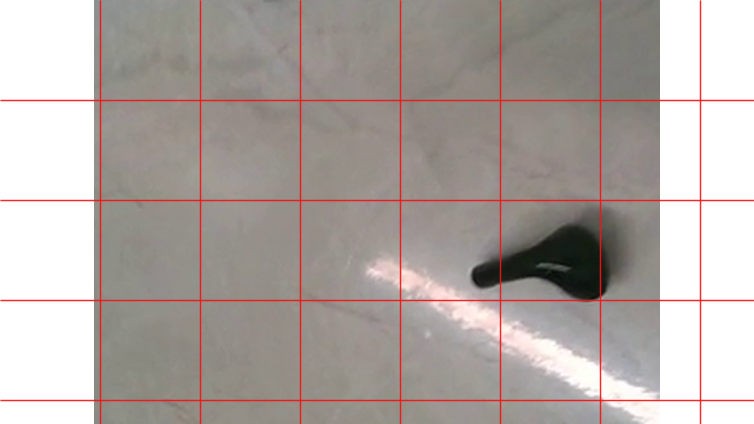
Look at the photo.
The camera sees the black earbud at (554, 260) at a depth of 0.158 meters.
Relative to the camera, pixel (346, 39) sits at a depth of 0.190 meters.
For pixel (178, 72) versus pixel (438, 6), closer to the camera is pixel (438, 6).
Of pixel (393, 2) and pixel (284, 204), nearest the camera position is pixel (393, 2).
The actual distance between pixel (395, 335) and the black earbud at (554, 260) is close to 0.054 meters.
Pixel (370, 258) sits 0.196 meters from the camera.
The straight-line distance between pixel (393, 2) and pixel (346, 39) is 0.016 meters.
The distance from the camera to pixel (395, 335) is 0.195 meters.
